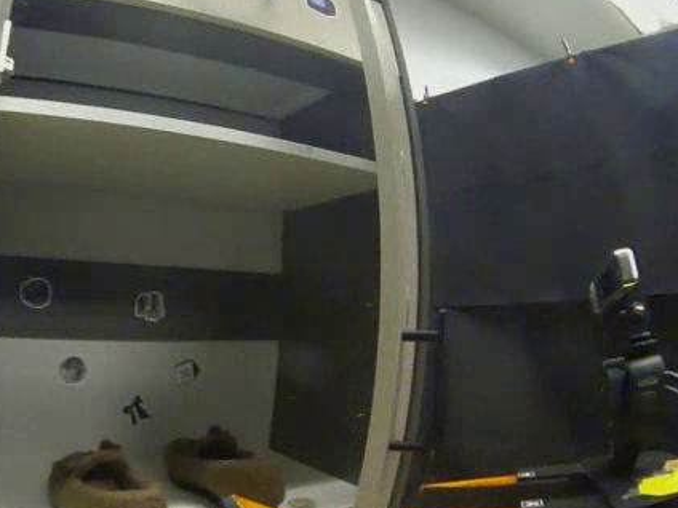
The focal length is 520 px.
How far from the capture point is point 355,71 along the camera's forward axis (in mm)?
655

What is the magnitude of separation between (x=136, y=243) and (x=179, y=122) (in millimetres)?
326

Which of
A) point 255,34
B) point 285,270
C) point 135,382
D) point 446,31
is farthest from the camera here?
point 446,31

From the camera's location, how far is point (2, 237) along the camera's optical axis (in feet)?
1.828

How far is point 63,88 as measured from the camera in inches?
23.59

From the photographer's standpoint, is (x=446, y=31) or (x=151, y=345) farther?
(x=446, y=31)

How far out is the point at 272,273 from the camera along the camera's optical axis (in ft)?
2.720

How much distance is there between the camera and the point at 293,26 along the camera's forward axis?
0.538 meters

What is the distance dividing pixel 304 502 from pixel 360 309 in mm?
301

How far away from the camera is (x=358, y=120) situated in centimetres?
72.1

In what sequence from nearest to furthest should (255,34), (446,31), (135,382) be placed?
(255,34)
(135,382)
(446,31)

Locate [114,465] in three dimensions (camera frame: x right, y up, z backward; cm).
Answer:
(-22.9, -26.9, -47.9)

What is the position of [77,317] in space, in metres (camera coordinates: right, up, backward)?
(-0.346, -0.097, -0.613)

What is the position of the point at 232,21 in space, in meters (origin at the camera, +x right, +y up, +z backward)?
(-0.088, 0.278, -0.486)

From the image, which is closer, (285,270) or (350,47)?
(350,47)

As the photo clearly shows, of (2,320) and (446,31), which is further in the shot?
(446,31)

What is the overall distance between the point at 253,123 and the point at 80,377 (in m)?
0.528

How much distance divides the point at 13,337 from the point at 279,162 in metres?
0.424

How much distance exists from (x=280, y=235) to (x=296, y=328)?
0.573ft

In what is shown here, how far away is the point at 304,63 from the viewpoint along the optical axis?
0.614m

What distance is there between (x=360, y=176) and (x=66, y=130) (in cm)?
34.0

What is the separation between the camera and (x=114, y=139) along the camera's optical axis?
422mm

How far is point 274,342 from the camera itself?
81.8cm
